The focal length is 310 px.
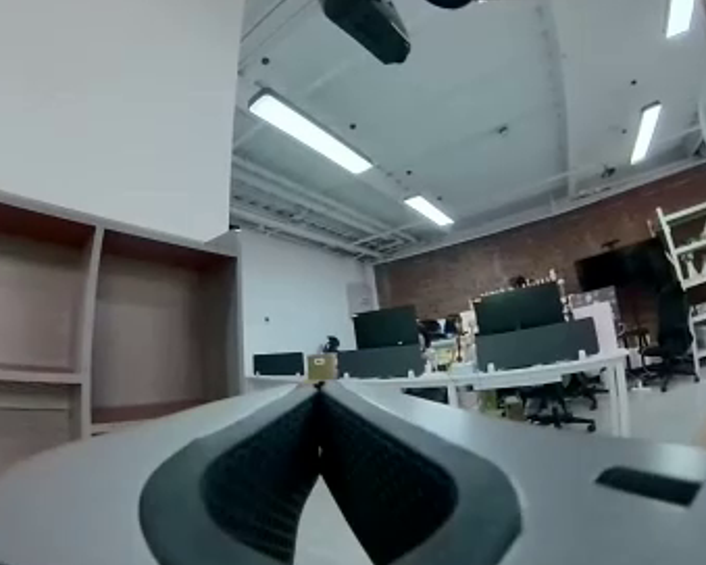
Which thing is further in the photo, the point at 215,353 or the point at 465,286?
the point at 465,286

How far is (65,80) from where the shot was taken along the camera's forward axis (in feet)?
1.338

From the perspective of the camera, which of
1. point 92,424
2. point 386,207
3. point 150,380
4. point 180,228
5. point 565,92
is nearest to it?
point 92,424

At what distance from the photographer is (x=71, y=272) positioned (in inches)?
15.97

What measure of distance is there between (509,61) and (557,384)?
2656 mm

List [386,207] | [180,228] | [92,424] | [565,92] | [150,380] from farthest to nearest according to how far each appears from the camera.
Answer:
[386,207] > [565,92] > [180,228] > [150,380] > [92,424]

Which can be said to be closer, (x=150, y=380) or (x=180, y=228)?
(x=150, y=380)

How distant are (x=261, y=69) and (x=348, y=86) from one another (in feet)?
2.236

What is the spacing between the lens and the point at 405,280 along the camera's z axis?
5.060 m

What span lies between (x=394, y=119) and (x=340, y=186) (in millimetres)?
1187

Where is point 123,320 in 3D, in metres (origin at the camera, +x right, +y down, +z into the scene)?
(-0.406, 0.078, 0.479)

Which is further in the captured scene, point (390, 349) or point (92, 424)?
point (390, 349)

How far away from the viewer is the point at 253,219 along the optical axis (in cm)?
382.2

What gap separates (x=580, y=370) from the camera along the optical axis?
173.1 cm

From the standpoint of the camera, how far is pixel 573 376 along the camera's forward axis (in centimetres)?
242.7

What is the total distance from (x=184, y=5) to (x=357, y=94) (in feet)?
5.721

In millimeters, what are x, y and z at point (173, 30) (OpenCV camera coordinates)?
(-512, -729, 646)

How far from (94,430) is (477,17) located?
258.7cm

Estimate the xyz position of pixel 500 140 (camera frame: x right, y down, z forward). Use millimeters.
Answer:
(1613, -1464, 3014)

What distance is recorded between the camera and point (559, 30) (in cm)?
147.2

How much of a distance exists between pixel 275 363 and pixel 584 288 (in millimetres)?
4065

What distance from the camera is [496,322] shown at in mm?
2209

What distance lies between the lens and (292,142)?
2.643 metres
